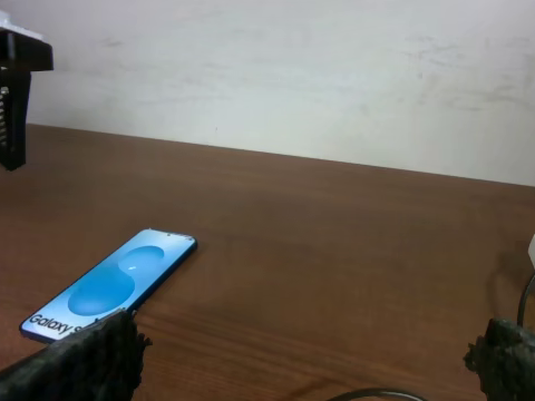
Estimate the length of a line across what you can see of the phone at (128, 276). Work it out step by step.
Real size ≈ 15.8 cm
Endpoints: (44, 341), (183, 235)
Size in the image = √((183 − 44)² + (341 − 235)²) = 175 px
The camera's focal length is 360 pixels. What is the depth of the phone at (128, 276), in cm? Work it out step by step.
Depth = focal length × real size / size in the image = 360 × 15.8 / 175 = 32.5 cm
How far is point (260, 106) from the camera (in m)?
0.627
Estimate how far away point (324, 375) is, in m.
0.272
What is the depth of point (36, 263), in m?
0.376
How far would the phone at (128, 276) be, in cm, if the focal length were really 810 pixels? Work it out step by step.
Depth = focal length × real size / size in the image = 810 × 15.8 / 175 = 73.1 cm
